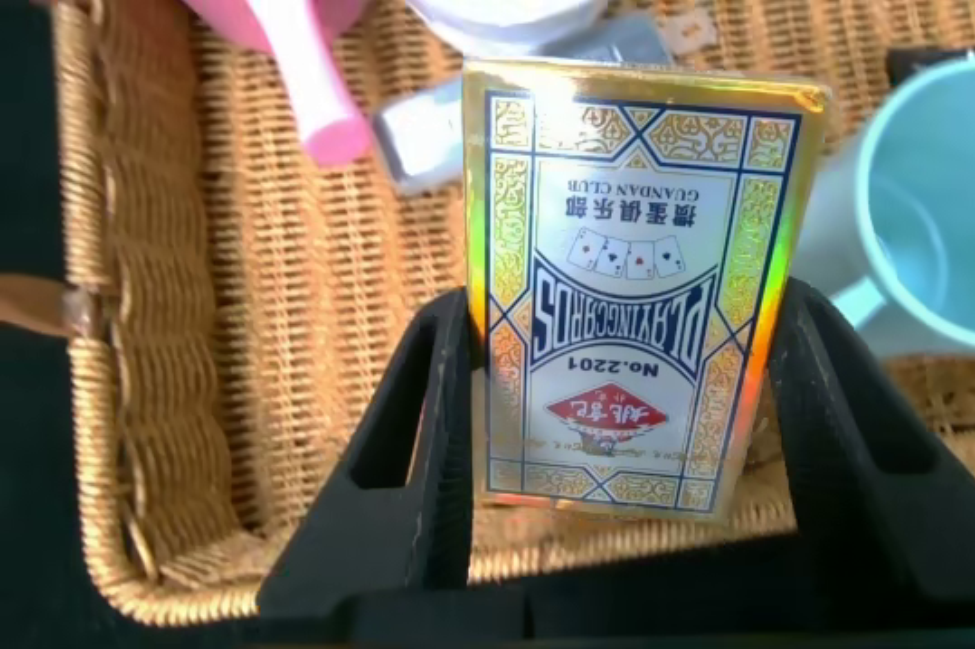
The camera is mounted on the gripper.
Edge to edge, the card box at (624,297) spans 6 centimeters.
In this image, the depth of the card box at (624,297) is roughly 11 centimeters.
